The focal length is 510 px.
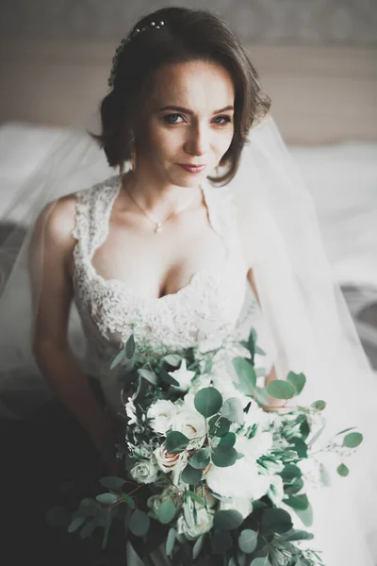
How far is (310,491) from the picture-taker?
0.91 m

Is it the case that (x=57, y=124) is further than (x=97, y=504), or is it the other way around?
(x=57, y=124)

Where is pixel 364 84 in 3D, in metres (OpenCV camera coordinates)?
(0.66, -0.75, 1.92)

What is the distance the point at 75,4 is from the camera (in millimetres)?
1729

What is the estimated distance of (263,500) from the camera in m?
0.72

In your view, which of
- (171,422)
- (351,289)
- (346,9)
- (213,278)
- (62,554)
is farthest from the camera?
(346,9)

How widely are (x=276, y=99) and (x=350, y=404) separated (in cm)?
133

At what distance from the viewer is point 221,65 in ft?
2.40

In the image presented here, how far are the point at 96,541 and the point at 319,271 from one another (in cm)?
70

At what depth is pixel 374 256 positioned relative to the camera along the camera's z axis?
1484mm

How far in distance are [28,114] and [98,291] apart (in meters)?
1.36

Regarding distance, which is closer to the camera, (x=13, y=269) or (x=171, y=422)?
(x=171, y=422)

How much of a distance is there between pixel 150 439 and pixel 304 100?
64.1 inches

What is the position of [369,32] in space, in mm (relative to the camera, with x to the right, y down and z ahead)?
(637, -878, 1794)

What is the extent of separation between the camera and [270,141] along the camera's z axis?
0.96 meters

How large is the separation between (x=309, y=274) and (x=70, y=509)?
612 millimetres

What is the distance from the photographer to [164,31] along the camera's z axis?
0.72m

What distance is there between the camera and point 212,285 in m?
0.87

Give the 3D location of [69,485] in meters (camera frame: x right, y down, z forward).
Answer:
(-0.20, 0.34, 0.87)

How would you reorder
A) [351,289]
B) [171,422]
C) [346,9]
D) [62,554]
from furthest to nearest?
[346,9] → [351,289] → [62,554] → [171,422]

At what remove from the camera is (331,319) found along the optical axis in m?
0.99

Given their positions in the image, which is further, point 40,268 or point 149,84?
point 40,268

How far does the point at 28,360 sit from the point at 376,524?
84cm
